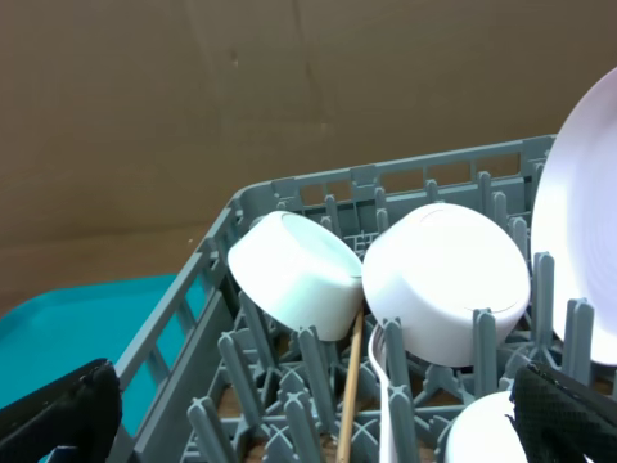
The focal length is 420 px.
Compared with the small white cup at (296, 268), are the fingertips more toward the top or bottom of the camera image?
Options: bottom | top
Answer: bottom
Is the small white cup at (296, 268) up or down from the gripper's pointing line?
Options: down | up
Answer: down
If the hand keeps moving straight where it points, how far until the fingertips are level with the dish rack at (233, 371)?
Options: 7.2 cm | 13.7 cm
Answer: 13.7 cm
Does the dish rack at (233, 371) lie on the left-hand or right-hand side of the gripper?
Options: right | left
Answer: left
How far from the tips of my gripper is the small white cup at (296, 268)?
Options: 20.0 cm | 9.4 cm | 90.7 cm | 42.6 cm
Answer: 20.0 cm
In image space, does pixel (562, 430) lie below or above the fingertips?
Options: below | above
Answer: below
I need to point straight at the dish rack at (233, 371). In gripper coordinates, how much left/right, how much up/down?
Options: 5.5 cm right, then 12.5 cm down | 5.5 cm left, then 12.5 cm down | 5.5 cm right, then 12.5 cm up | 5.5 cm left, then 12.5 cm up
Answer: 5.5 cm left, then 12.5 cm down
